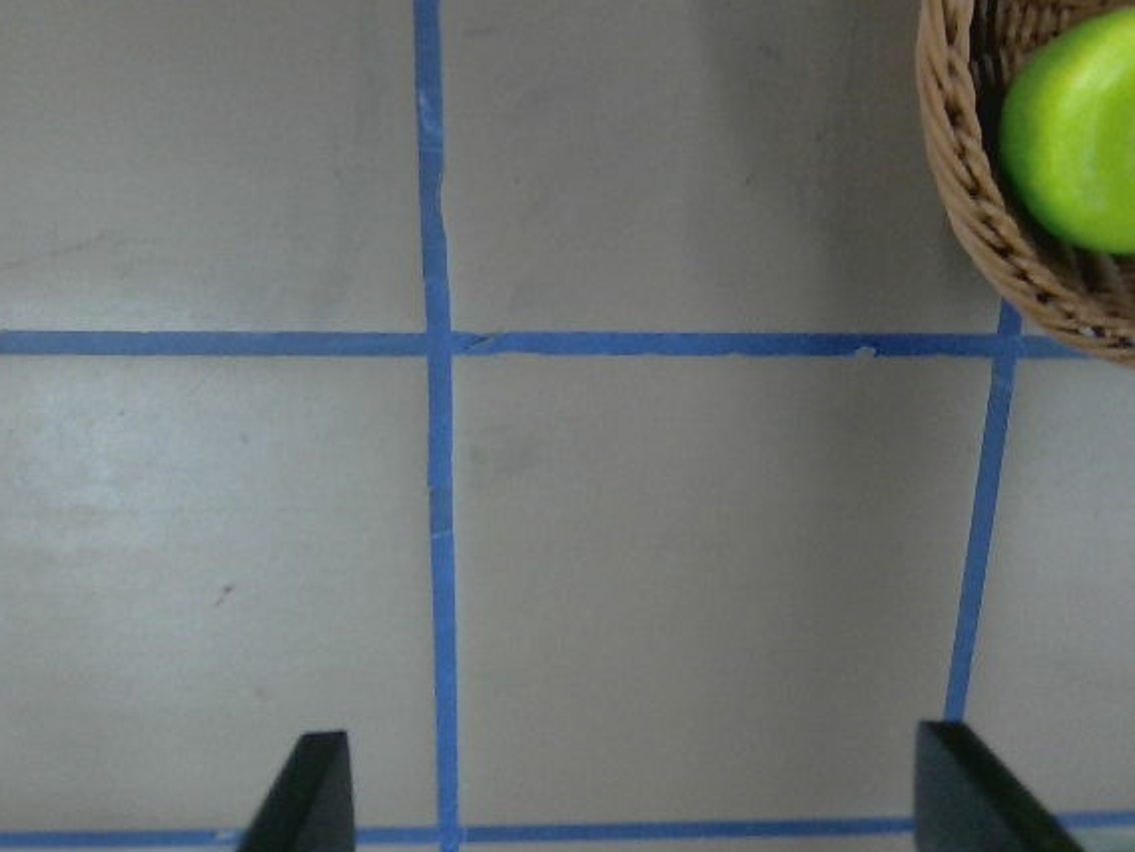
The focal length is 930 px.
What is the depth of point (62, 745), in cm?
42.1
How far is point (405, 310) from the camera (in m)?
0.374
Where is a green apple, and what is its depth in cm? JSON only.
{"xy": [1098, 112], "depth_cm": 29.6}
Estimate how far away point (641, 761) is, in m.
0.437
